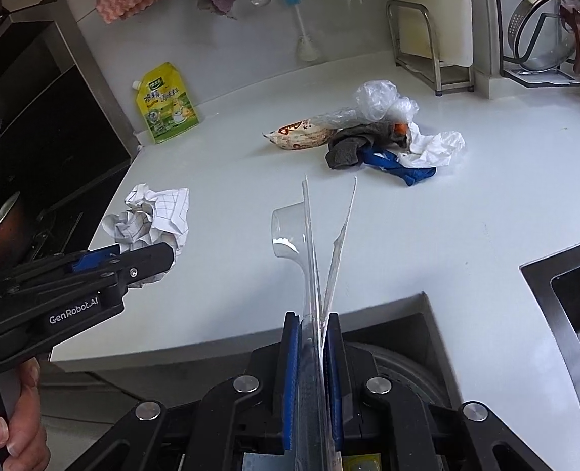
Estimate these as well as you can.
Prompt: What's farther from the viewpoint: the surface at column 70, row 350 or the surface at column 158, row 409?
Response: surface at column 70, row 350

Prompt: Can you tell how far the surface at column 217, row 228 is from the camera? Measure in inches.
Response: 15.0

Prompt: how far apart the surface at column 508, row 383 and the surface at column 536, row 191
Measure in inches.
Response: 8.8

